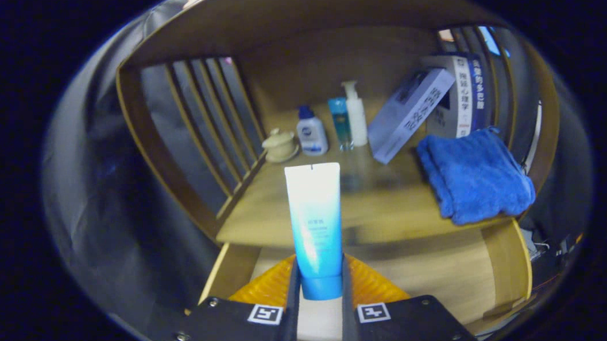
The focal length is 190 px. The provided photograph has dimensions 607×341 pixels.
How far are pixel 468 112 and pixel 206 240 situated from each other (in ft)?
2.93

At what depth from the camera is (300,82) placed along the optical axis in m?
0.43

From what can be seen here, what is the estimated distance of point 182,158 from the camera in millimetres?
545

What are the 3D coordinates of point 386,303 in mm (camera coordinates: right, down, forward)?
(34, 65, 55)

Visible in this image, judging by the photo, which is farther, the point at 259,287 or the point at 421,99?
the point at 421,99

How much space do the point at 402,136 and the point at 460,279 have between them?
1.049 ft

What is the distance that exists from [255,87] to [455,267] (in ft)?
2.13

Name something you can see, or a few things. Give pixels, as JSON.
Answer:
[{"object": "slatted side panel", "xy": [203, 128]}]

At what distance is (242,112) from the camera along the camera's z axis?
465 millimetres

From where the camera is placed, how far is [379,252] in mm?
290

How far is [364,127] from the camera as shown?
42.4cm

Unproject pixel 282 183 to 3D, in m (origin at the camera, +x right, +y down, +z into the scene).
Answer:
(-0.042, 0.030, 0.380)

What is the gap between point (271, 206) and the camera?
1.053 ft

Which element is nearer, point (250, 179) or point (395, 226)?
point (395, 226)

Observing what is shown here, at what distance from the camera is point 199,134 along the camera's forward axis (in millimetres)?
289

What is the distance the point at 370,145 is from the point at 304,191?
1.211 ft

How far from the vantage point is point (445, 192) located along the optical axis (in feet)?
0.63

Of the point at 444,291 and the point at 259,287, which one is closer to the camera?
the point at 259,287
